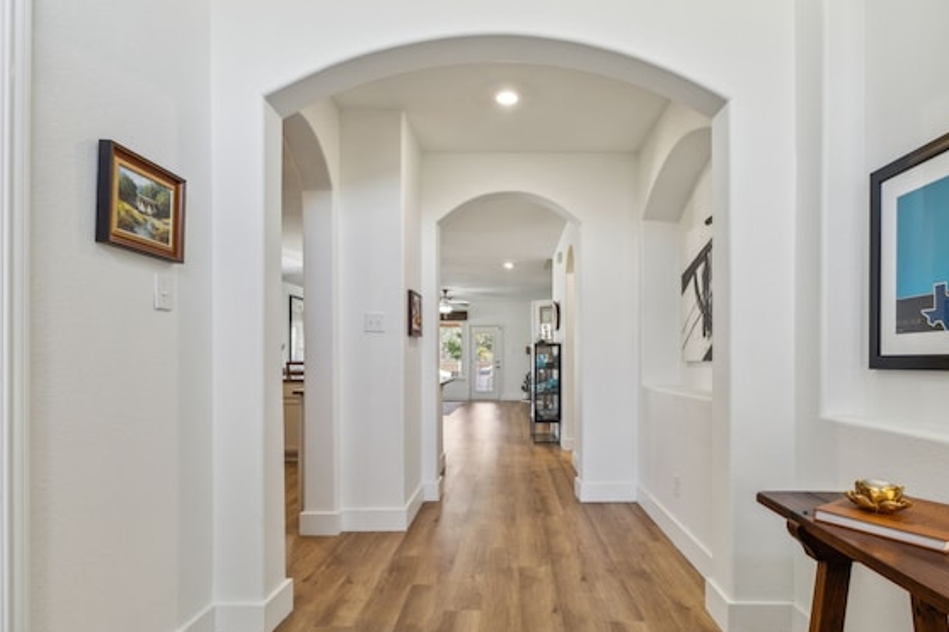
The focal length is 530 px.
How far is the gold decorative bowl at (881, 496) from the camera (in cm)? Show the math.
Opposite edges: (845, 493), (909, 501)
Actual size ≈ 12.8 cm
Size in the image = √((909 - 845)² + (501 - 493)²) = 64 px
Depth = focal length · actual size / size in the image = 530 · 12.8 / 64 = 106.0 cm
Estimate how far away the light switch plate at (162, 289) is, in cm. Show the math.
Opposite edges: (163, 272), (163, 311)
Actual size ≈ 12.4 cm
Size in the image = 311 - 272 = 39 px
Depth = focal length · actual size / size in the image = 530 · 12.4 / 39 = 168.5 cm
